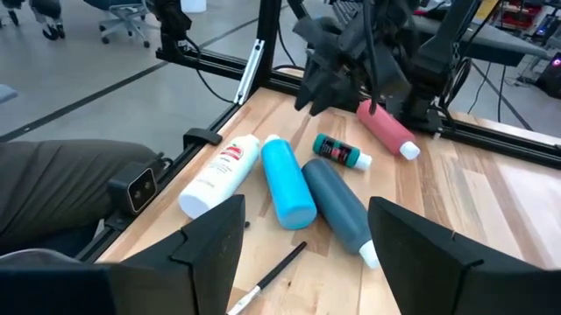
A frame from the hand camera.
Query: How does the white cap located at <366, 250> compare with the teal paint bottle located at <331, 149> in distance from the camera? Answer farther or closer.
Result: closer
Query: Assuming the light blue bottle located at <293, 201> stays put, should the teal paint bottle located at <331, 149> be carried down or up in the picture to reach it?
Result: down
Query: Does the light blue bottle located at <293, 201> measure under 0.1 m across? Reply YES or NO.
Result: YES
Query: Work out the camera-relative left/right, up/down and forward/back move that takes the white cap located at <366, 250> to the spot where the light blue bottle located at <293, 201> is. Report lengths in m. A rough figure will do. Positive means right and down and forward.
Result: (-0.08, -0.05, +0.03)
